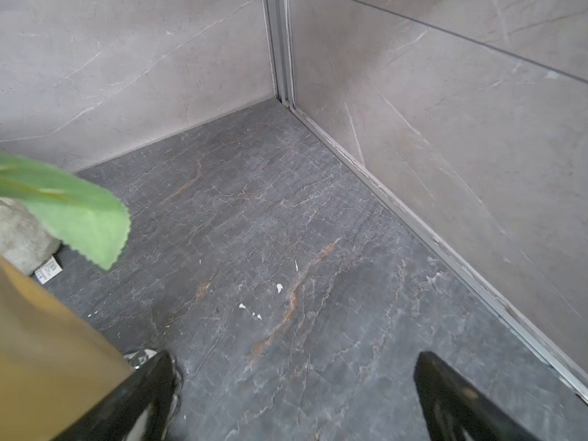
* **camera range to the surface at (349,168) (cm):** 40.5
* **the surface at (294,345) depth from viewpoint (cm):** 26.0
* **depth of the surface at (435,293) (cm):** 27.8
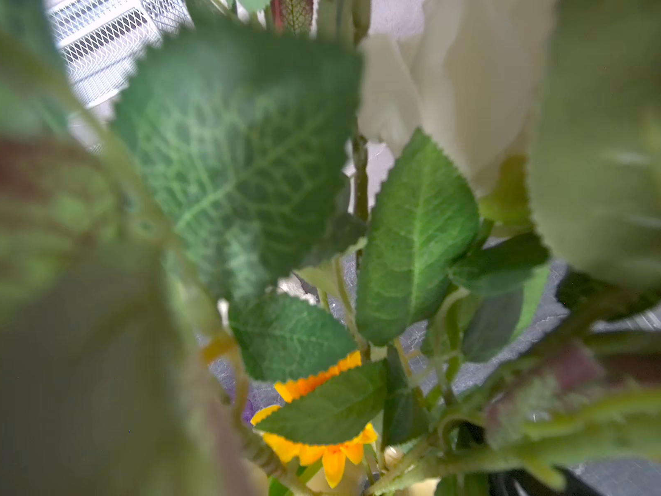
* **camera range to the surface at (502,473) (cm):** 7.9
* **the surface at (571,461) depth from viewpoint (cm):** 6.3
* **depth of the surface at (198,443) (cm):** 6.4
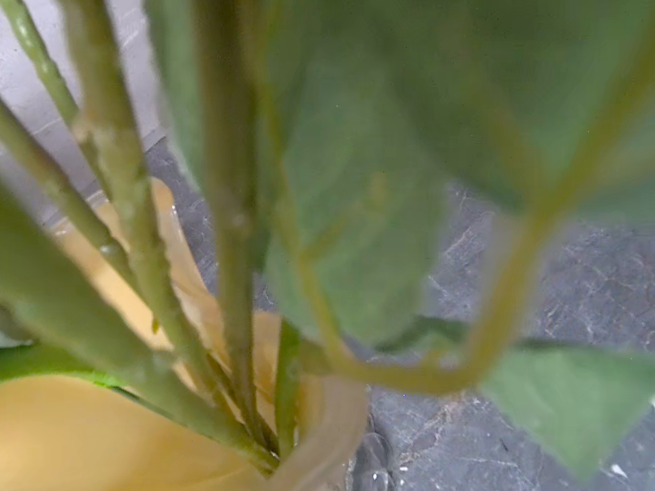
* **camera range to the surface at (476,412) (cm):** 27.9
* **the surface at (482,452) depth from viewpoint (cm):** 27.1
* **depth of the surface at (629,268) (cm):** 28.6
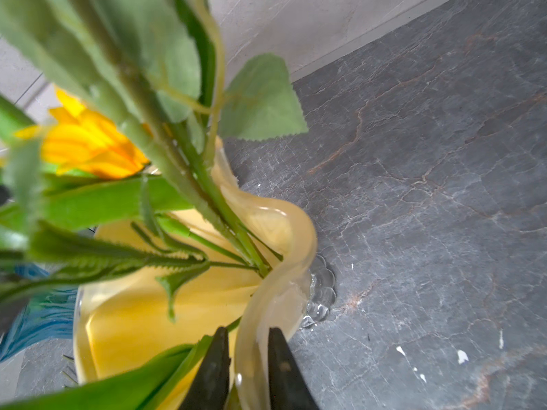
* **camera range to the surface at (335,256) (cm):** 29.4
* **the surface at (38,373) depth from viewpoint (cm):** 48.8
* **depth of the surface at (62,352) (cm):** 46.9
